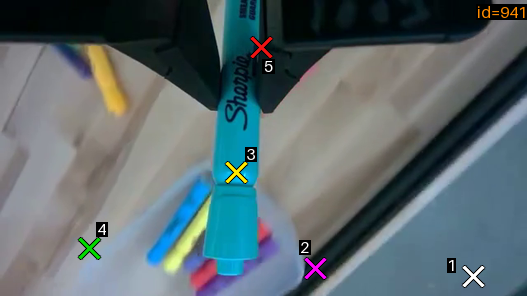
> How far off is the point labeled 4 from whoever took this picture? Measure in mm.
Roughly 317 millimeters
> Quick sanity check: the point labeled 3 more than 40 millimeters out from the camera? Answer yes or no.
Yes
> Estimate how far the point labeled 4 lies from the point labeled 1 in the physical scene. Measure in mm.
Roughly 420 millimeters
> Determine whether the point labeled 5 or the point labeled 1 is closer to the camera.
The point labeled 5
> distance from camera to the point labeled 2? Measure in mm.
Roughly 269 millimeters
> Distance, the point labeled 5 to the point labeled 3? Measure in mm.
Roughly 39 millimeters
